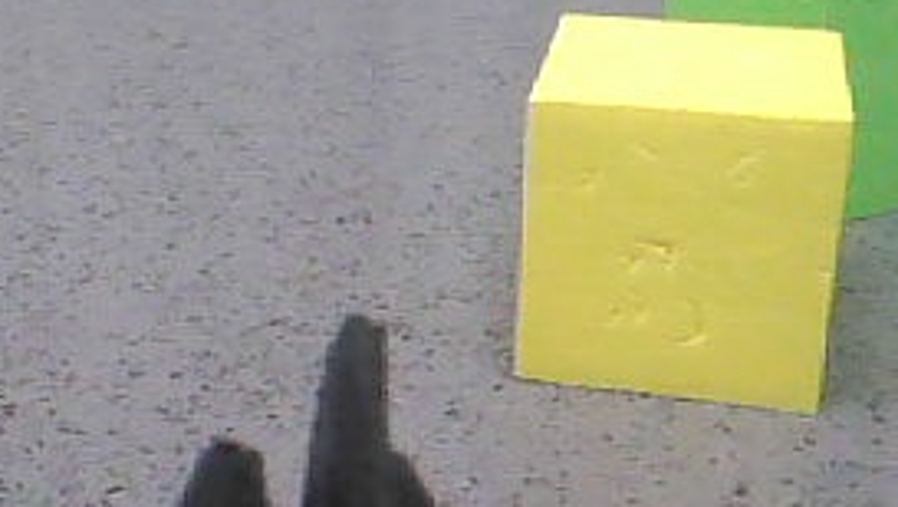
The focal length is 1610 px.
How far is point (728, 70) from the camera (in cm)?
32.3
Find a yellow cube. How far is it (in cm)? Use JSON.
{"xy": [689, 153], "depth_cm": 30.6}
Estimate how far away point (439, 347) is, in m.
0.347
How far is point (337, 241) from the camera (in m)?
0.399
